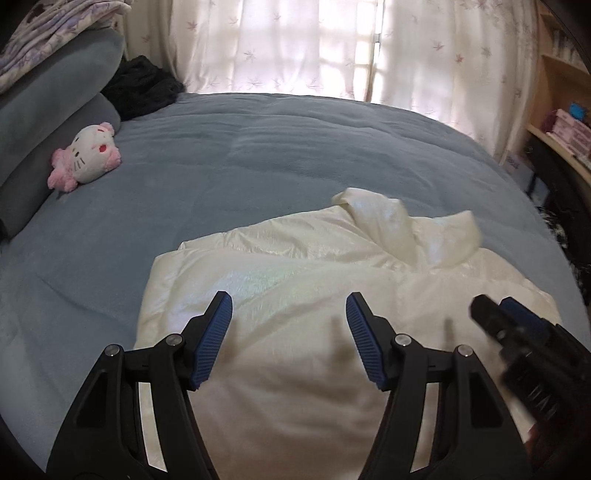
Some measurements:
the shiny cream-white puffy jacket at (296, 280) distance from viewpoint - 193 millimeters
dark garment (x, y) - (140, 86)
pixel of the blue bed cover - (259, 155)
